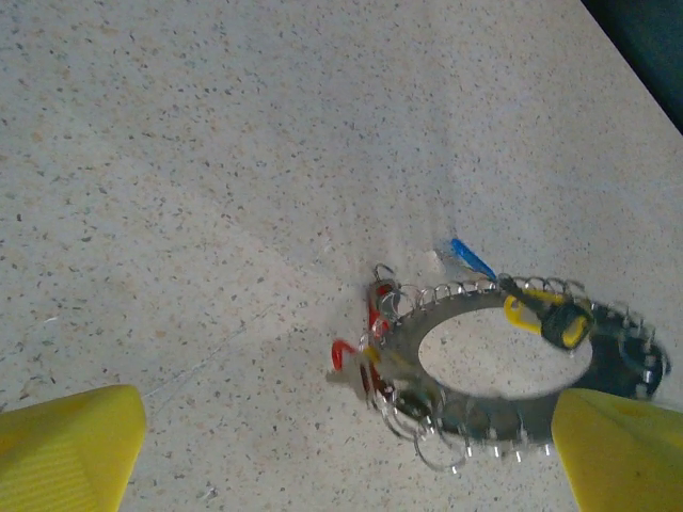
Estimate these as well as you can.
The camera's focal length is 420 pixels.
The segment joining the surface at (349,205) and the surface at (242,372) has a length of 5.0in.
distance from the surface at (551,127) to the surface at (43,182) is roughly 16.5in
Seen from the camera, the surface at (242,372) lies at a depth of 9.3in.
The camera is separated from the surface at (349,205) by 11.1in.
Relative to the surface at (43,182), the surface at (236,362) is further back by 1.5in.
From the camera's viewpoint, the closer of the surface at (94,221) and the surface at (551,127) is the surface at (94,221).
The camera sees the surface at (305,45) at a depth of 10.9in.
